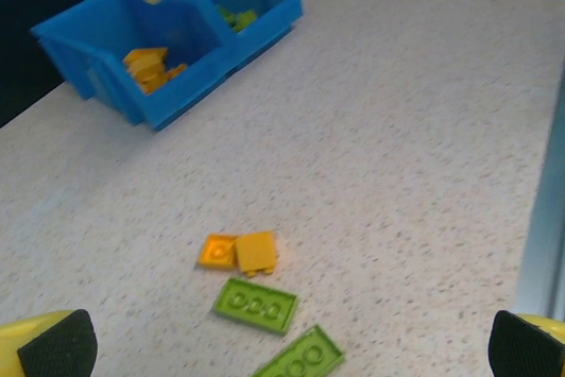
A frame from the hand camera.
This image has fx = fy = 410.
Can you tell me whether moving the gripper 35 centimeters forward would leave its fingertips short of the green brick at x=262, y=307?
no

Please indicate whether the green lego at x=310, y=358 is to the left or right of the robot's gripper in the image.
right

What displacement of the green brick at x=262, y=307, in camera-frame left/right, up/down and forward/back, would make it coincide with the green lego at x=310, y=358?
3.7 centimeters to the right; 2.7 centimeters down; 3.3 centimeters back

